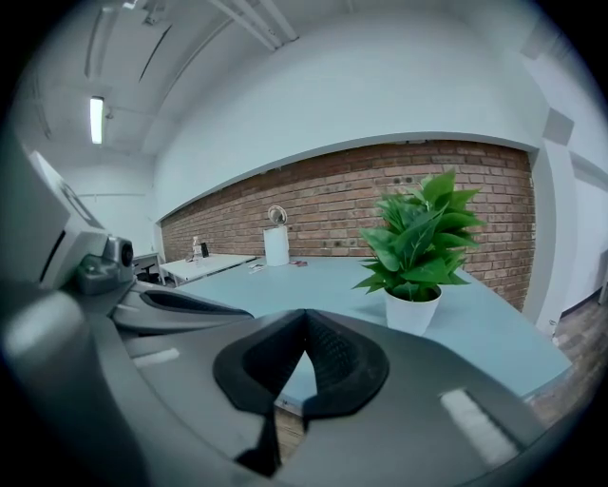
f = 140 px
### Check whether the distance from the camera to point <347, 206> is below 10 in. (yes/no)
No.

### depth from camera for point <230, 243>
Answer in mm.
Approx. 1298 mm.

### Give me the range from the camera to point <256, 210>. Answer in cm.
Approx. 110.8 cm.

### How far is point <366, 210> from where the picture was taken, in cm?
Approx. 77.1 cm.

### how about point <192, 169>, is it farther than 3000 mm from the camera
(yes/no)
No.

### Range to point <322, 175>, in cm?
Approx. 84.9 cm.

